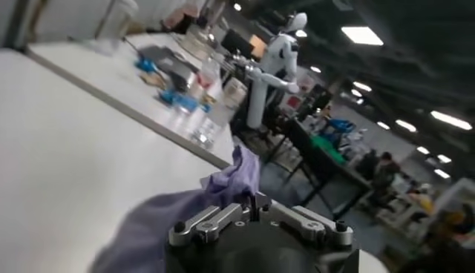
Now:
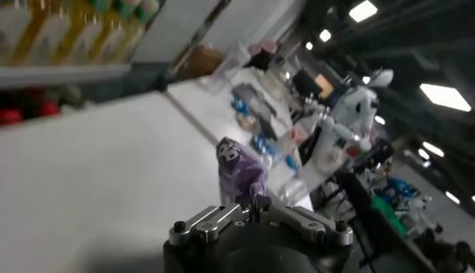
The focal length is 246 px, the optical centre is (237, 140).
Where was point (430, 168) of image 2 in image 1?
[363, 104]
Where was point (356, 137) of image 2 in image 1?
[284, 82]
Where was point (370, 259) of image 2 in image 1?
[318, 189]
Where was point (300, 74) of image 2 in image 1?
[228, 35]
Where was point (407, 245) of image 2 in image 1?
[345, 169]
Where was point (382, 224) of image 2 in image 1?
[323, 158]
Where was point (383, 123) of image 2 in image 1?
[319, 71]
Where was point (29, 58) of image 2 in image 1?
out of view
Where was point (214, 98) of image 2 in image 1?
[111, 59]
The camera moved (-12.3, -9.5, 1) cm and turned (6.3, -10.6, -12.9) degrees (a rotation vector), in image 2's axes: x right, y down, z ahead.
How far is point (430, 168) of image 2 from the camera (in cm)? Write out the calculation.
Match in image 1: (363, 104)
Lens distortion: small
Without the rotation = (363, 104) rotated by (-6.3, 10.6, 12.9) degrees = (429, 166)
Shift in y = 166 − 168 = -2 px, too small to triangulate
Depth ≈ 668.8 cm
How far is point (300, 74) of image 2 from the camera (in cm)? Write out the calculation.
Match in image 1: (228, 35)
Lens distortion: small
Without the rotation = (228, 35) rotated by (-6.3, 10.6, 12.9) degrees = (293, 70)
Shift in x = 293 − 300 = -7 px, too small to triangulate
Depth ≈ 450.8 cm
